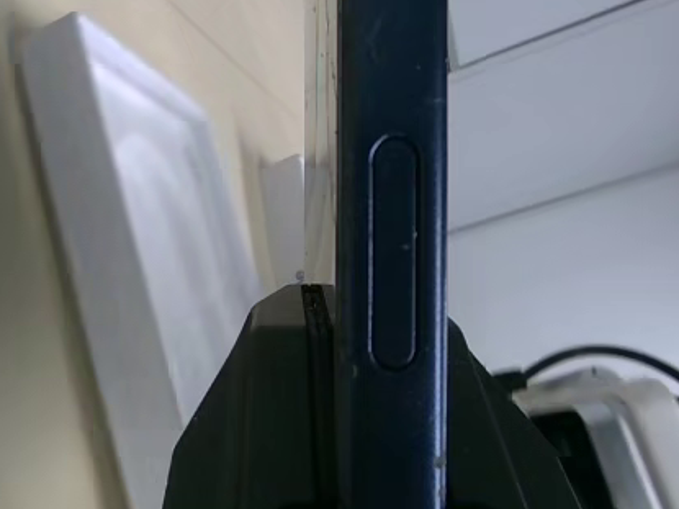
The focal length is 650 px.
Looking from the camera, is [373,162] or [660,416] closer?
[373,162]

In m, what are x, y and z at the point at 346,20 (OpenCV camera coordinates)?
(0.001, -0.022, 0.061)

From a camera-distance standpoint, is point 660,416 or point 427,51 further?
point 660,416

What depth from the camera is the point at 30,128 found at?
205 millimetres

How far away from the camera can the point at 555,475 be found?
6.9 centimetres

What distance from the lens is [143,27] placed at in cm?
32.8

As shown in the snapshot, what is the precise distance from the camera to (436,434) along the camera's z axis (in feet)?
0.196

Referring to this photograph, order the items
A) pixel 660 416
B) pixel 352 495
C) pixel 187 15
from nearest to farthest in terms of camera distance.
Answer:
pixel 352 495 < pixel 660 416 < pixel 187 15

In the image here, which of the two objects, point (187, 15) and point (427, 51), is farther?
point (187, 15)

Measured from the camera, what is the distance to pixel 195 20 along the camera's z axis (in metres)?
0.416

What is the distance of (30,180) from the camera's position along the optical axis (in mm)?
197

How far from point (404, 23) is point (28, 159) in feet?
0.574

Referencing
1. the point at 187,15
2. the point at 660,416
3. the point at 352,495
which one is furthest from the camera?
the point at 187,15

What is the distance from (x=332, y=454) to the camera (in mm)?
65

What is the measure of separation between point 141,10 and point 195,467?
0.322 meters

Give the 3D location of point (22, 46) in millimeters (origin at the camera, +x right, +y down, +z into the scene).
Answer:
(-112, -74, 216)

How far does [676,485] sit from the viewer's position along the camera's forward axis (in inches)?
7.23

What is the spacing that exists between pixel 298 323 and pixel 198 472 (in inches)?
0.81

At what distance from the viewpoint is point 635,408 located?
0.187m

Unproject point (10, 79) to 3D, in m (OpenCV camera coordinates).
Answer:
(-0.109, -0.059, 0.204)

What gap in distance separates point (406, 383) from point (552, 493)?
2.1cm
